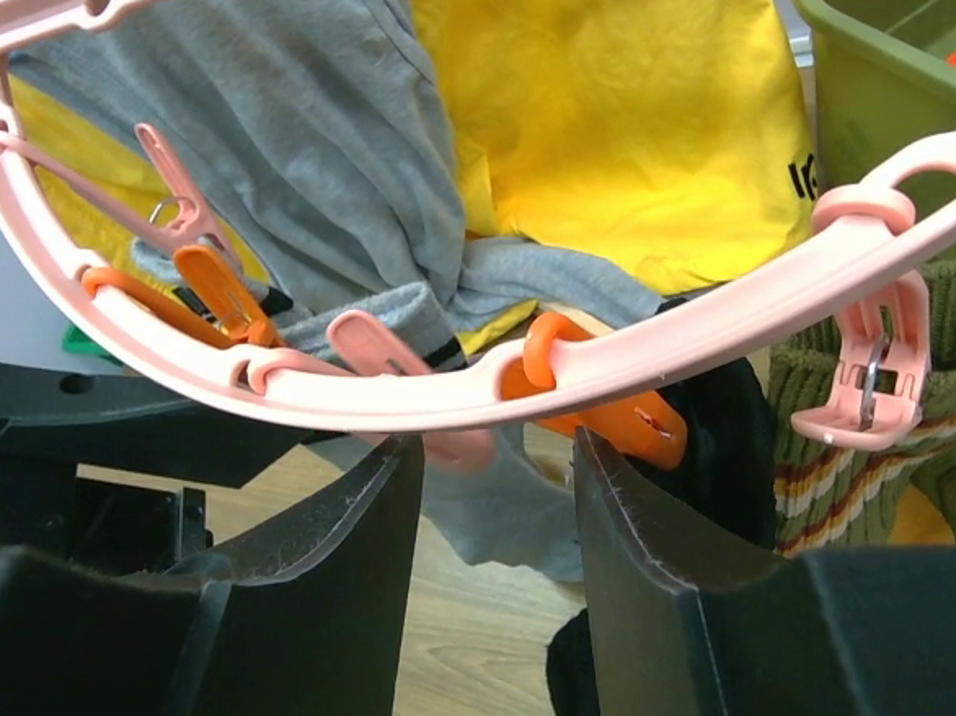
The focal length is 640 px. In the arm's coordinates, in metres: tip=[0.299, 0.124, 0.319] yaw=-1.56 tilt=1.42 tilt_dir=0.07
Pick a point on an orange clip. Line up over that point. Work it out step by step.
Orange clip: at (203, 268)
Going straight down, the gripper lands at: (495, 442)
Error right in the picture ≈ -0.075 m
Error up in the picture ≈ 0.054 m
Picture right, in the arm's axes = (cos(yaw), sin(yaw)) = (cos(-1.56), sin(-1.56)) = (0.011, -1.000)
Picture up, in the arm's axes = (-sin(yaw), cos(yaw)) = (1.000, 0.011)
Move = error right × picture right + error up × picture up = -0.075 × (0.011, -1.000) + 0.054 × (1.000, 0.011) = (0.053, 0.076) m
New position = tip + move = (0.299, 0.124) + (0.053, 0.076) = (0.352, 0.200) m
Distance to move = √(0.053² + 0.076²) = 0.093 m
Lined up already (within 0.02 m)? 0.093 ≥ 0.02, so no
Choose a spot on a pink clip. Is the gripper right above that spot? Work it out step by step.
Pink clip: at (371, 349)
Going straight down, the gripper lands at: (495, 442)
Error right in the picture ≈ -0.018 m
Error up in the picture ≈ 0.015 m
Picture right, in the arm's axes = (cos(yaw), sin(yaw)) = (cos(-1.56), sin(-1.56)) = (0.011, -1.000)
Picture up, in the arm's axes = (-sin(yaw), cos(yaw)) = (1.000, 0.011)
Move = error right × picture right + error up × picture up = -0.018 × (0.011, -1.000) + 0.015 × (1.000, 0.011) = (0.015, 0.018) m
New position = tip + move = (0.299, 0.124) + (0.015, 0.018) = (0.314, 0.142) m
Distance to move = √(0.015² + 0.018²) = 0.023 m
Lined up (within 0.02 m)? 0.023 ≥ 0.02, so no
